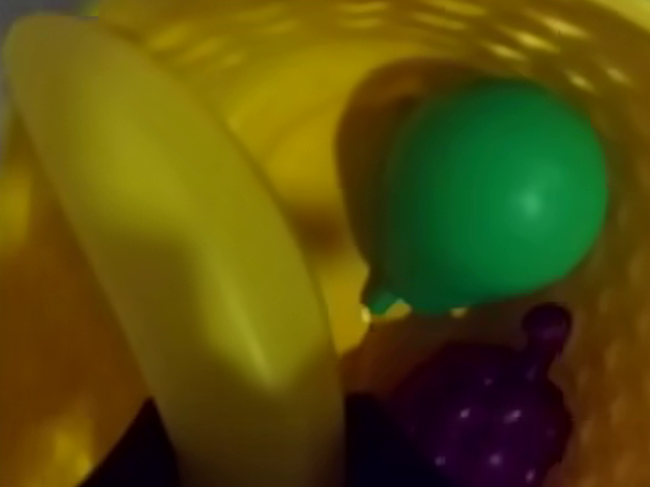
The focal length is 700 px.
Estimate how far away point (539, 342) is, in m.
0.211
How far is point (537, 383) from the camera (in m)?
0.211
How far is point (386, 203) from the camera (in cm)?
20.9
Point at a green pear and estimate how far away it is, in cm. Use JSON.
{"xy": [485, 194], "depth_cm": 18.3}
